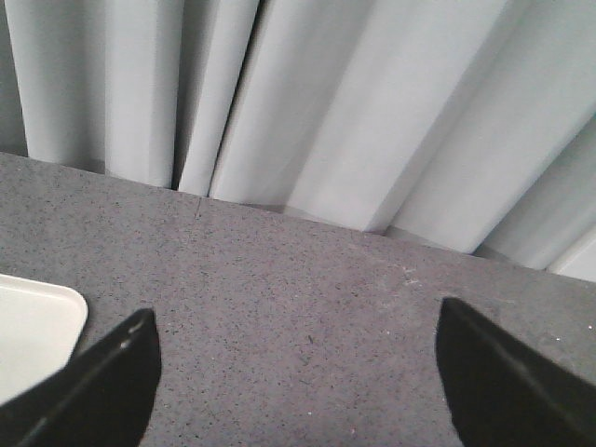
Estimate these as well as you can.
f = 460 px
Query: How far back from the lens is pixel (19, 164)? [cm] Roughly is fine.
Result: Close to 60 cm.
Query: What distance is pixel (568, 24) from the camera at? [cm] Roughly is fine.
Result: 48 cm, roughly.
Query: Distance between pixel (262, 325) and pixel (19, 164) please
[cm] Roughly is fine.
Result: Roughly 38 cm.
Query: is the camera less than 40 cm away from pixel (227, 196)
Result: No.
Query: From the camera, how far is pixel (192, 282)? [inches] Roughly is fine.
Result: Its depth is about 22 in.
